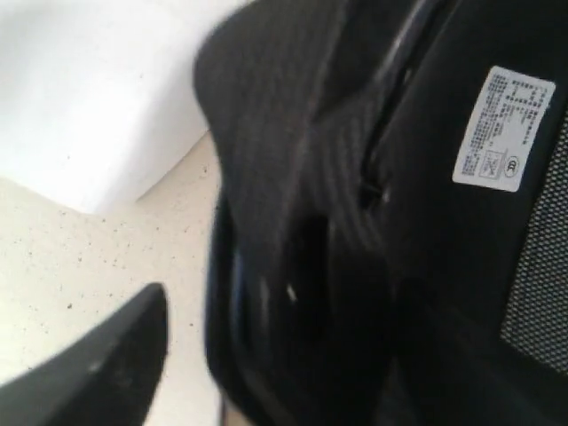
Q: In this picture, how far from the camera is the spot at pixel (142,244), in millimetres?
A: 208 millimetres
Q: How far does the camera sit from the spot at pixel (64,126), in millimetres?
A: 164 millimetres
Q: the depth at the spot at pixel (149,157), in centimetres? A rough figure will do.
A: 18 centimetres
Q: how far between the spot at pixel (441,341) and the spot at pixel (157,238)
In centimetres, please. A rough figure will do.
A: 15 centimetres
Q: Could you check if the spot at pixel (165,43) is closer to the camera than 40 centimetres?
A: yes
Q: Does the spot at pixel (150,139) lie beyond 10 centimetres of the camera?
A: yes
